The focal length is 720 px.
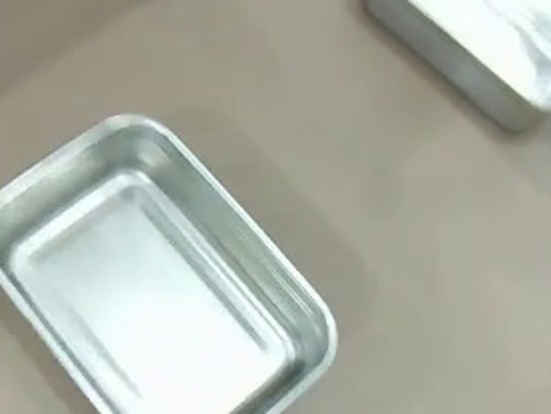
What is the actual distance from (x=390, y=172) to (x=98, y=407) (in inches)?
9.90

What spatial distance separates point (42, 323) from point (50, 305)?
0.041 feet

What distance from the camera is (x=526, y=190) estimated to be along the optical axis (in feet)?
1.686

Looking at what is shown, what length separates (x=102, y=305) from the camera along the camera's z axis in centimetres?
41.3

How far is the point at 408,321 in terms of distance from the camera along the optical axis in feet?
1.489

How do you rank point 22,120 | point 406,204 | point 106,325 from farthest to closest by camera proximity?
point 406,204
point 22,120
point 106,325

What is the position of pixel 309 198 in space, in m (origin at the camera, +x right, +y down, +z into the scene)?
(0.022, -0.006, 0.471)

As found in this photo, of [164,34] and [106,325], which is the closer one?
[106,325]

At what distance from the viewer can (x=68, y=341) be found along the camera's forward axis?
0.400 metres

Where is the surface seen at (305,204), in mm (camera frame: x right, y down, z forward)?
(20, -2, 468)

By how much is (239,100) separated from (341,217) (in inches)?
4.13

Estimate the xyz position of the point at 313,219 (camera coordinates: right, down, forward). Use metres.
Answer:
(0.025, 0.008, 0.465)

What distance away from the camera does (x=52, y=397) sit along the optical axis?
0.387 m

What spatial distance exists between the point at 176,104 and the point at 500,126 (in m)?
0.244

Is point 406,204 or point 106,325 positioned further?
point 406,204

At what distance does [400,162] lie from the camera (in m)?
0.497

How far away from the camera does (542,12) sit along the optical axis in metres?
0.556

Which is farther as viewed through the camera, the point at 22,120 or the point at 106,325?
the point at 22,120

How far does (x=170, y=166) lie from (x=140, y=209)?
38 millimetres

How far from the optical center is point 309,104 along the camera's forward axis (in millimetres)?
499

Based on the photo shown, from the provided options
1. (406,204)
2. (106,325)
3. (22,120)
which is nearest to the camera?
(106,325)

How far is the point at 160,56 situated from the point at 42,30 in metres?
0.085

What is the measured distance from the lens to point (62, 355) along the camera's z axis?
1.202ft
